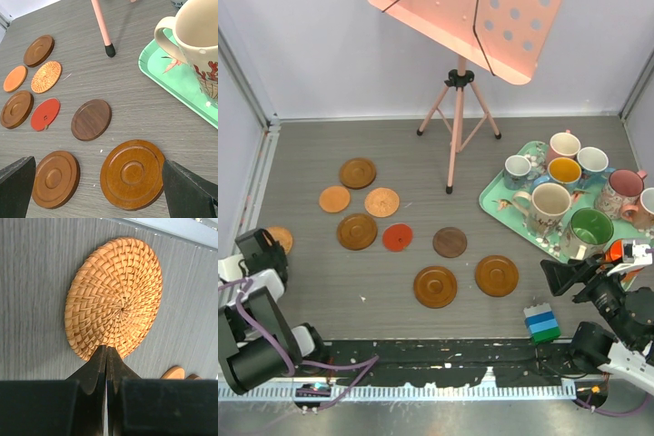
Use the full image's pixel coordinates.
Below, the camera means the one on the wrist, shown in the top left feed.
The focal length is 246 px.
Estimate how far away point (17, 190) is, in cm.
12.1
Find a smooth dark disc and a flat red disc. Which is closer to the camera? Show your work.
Smooth dark disc: at (91, 119), depth ≈ 47.3 cm
Flat red disc: at (45, 113), depth ≈ 56.1 cm
Depths: 47.3 < 56.1
Closer to the camera: smooth dark disc
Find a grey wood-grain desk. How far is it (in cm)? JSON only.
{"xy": [154, 113], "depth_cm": 40.9}
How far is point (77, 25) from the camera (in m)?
0.664
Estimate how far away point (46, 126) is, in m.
0.543
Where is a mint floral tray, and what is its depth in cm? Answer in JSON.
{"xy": [177, 73], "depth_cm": 41.6}
